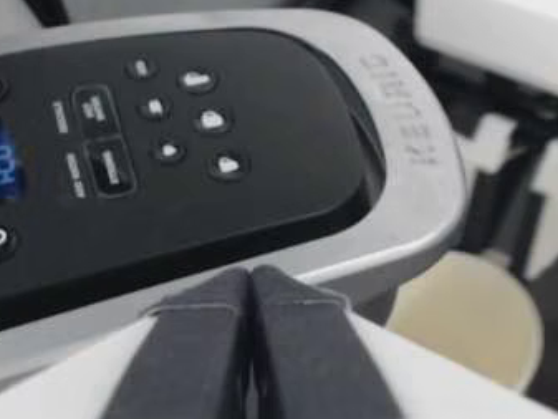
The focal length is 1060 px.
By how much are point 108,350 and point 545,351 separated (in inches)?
19.52

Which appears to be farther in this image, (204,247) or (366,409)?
(204,247)

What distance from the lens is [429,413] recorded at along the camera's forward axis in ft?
0.239

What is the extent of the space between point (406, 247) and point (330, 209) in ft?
0.069

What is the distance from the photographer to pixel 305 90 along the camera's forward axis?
286 mm

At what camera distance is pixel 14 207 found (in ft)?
0.839

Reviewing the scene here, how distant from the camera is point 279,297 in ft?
0.356

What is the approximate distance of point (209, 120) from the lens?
274mm

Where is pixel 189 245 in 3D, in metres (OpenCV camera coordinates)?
(-0.021, 0.009, 0.250)

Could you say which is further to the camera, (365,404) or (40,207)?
(40,207)

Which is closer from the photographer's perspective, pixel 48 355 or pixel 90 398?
pixel 90 398

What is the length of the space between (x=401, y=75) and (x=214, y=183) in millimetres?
69

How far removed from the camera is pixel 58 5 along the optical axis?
511 millimetres

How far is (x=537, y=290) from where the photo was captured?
1.881ft

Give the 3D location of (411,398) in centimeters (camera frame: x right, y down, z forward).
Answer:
(1.0, 1.4, 7.6)

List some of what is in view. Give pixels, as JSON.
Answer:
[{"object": "cup", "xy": [469, 320]}]

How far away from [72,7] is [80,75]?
263mm

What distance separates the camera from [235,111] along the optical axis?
27.8cm
